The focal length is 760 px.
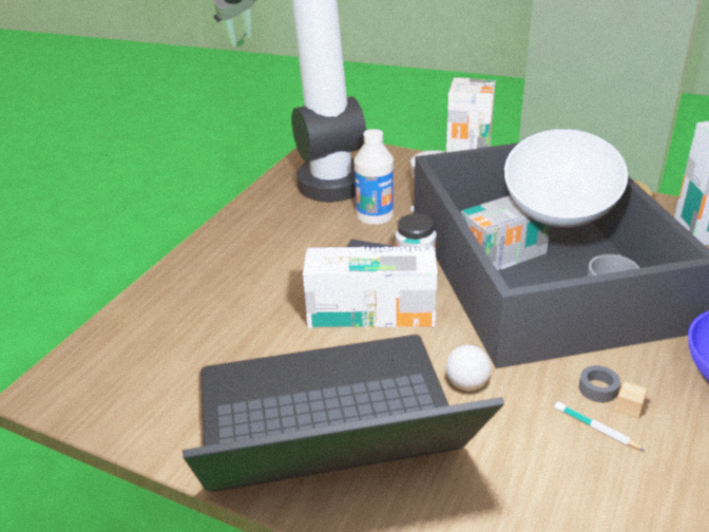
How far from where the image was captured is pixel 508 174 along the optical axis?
1.144 metres

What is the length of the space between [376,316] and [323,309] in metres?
0.075

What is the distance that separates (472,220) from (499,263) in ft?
0.274

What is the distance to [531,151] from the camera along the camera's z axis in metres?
1.180

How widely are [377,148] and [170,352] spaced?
18.69 inches

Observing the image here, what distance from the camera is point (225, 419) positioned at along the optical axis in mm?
928

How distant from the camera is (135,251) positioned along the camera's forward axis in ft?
8.868

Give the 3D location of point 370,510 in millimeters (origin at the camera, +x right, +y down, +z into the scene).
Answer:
(18, 267, 827)

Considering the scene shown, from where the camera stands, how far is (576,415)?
923 mm

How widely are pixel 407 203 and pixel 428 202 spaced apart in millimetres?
160

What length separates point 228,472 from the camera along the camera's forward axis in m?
0.774

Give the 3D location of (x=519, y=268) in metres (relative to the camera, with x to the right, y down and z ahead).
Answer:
(0.258, 0.004, 1.186)

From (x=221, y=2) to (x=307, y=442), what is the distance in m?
1.181

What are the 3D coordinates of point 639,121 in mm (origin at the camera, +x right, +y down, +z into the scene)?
(972, -491, 2587)

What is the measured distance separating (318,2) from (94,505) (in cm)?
127.8

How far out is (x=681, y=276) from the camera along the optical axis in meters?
0.980

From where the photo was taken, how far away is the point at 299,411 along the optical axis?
936mm

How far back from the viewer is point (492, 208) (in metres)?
1.177
